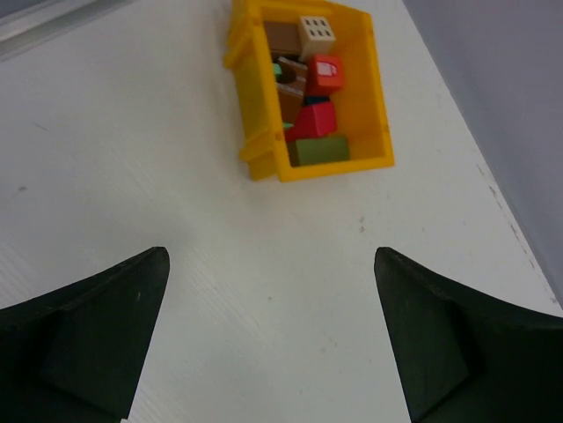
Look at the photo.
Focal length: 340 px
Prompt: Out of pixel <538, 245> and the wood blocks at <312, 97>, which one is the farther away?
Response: Pixel <538, 245>.

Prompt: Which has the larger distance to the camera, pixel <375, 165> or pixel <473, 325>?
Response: Pixel <375, 165>.

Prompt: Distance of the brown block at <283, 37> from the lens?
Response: 0.31 meters.

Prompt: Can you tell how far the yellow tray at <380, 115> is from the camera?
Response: 0.31 meters.

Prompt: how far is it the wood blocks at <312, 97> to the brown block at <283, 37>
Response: 0.06 meters.

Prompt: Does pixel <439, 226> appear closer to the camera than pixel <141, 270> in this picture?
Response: No.

